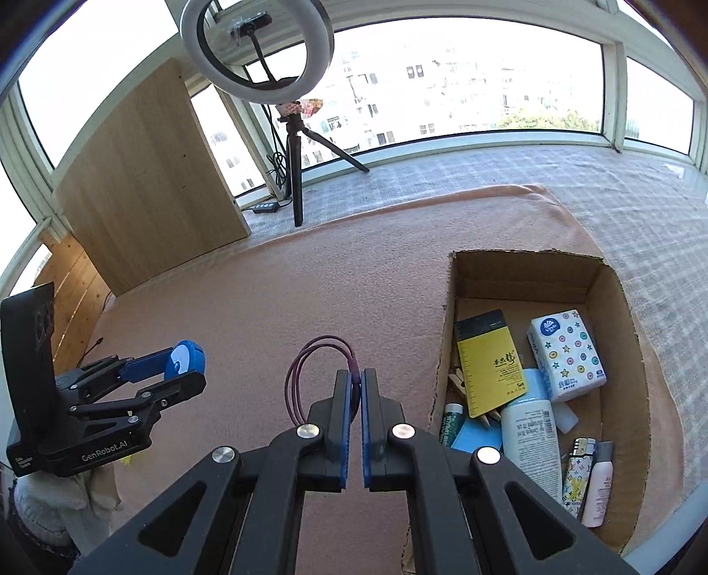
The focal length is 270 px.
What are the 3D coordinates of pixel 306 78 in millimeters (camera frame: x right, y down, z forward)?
(-65, -304, 264)

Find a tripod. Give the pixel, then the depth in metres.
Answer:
(292, 177), 0.420 metres

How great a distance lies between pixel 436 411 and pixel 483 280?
142 mm

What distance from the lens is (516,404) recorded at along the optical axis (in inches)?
6.65

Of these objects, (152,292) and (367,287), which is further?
(152,292)

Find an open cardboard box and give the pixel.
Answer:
(620,319)

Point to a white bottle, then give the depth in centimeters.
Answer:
[531, 447], 14.4 centimeters

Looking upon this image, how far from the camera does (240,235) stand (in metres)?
0.493

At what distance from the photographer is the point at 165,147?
0.353 meters

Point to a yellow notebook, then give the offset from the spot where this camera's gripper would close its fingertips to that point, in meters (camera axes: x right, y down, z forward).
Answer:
[491, 367], offset (0.109, 0.013, 0.069)

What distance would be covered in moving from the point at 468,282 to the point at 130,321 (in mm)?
678

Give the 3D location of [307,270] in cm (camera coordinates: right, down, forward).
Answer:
(-6.7, -5.2, 37.5)

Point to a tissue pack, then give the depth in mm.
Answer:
[569, 354], 168 mm

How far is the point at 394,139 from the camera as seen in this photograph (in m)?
0.511

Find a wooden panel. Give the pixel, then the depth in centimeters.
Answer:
[151,186], 40.1 centimeters

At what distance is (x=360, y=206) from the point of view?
0.438 m

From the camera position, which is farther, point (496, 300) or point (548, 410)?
point (496, 300)

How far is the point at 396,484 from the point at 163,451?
36.3 centimetres

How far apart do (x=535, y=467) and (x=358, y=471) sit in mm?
144

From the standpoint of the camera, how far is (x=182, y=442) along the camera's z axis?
26.4 cm

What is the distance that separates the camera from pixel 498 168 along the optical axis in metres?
0.413

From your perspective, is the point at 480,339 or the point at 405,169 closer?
the point at 480,339

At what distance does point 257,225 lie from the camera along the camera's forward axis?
509 mm
